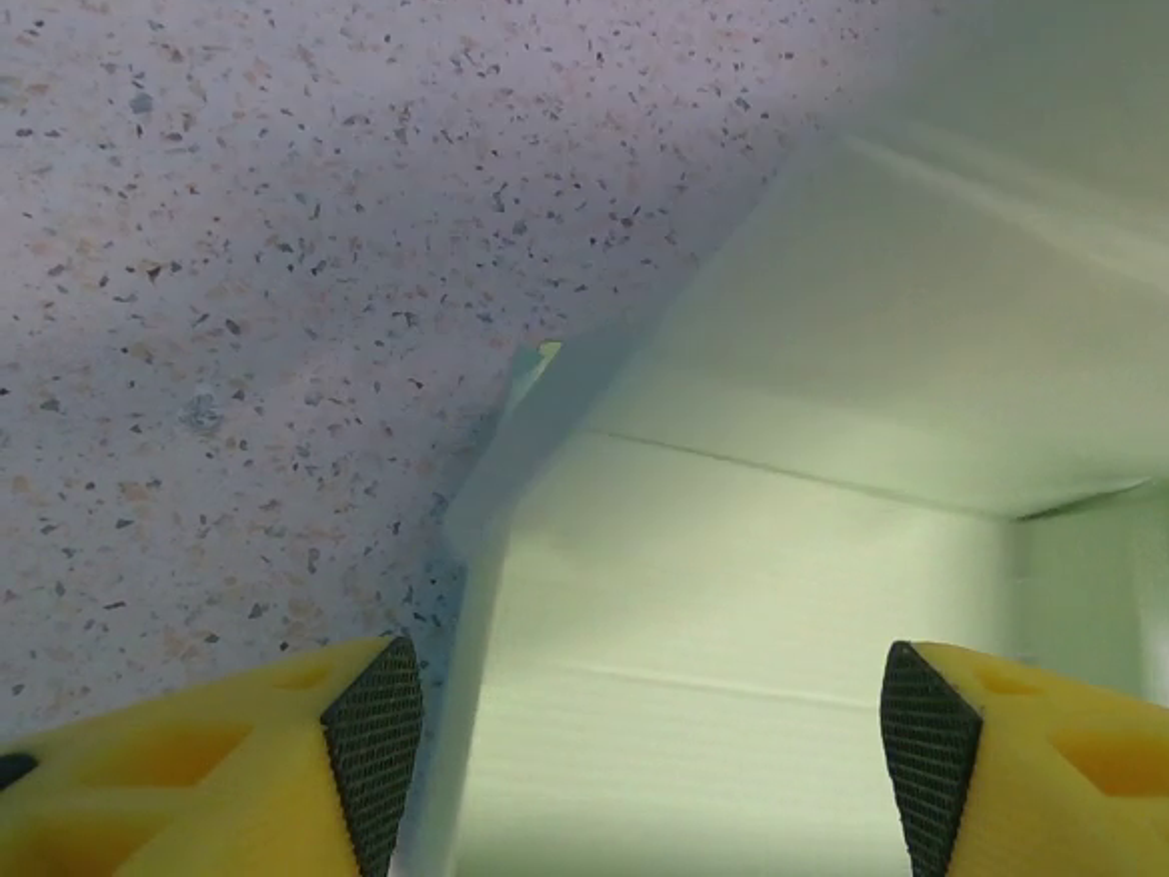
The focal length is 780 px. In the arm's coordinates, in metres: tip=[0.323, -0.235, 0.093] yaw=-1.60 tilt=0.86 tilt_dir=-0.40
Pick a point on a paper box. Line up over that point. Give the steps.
Paper box: pixel (761, 599)
Where the gripper would land: (502, 665)
Error right in the image ≈ 0.063 m
Error up in the image ≈ 0.016 m
Image right, in the arm's axes = (cos(yaw), sin(yaw)) = (cos(-1.60), sin(-1.60)) = (-0.029, -1.000)
Image up, in the arm's axes = (-sin(yaw), cos(yaw)) = (1.000, -0.029)
Move = error right · image right + error up · image up = 0.063 · (-0.029, -1.000) + 0.016 · (1.000, -0.029) = (0.014, -0.063) m
Target = tip + move = (0.323, -0.235) + (0.014, -0.063) = (0.337, -0.298) m
Length of the move = √(0.014² + (-0.063)²) = 0.065 m
Lined up before the move (within 0.02 m)? 0.065 ≥ 0.02, so no
